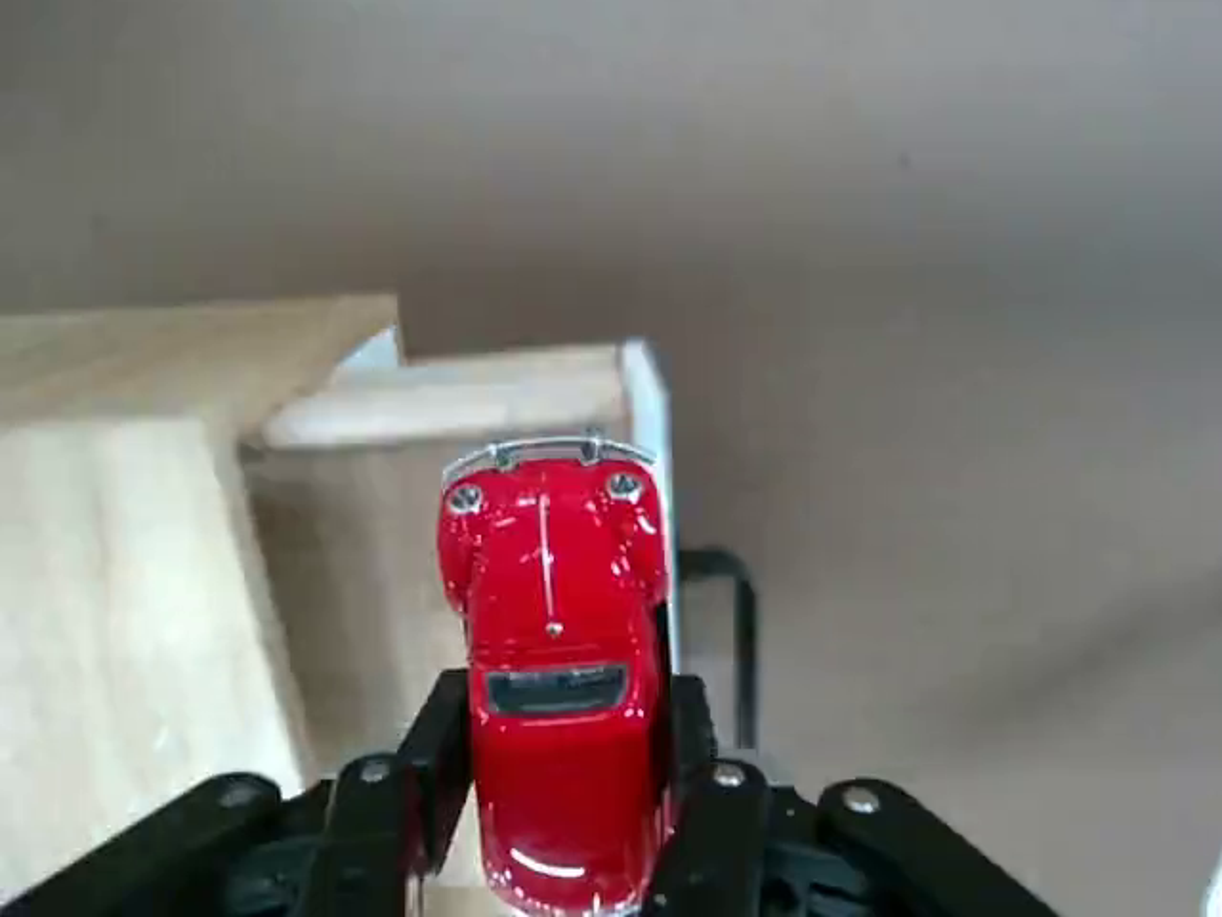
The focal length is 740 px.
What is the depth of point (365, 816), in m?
0.096
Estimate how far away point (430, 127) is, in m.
0.357
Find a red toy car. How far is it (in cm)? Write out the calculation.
Location: (548, 533)
Edge pixels: (471, 680), (666, 672)
Apparent span = sqrt((666 - 471)**2 + (680 - 672)**2) = 195 px
Physical span ~ 3.4 cm
Distance = focal length * physical span / apparent span = 740 * 3.4 / 195 = 12.9 cm
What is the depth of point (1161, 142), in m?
0.366
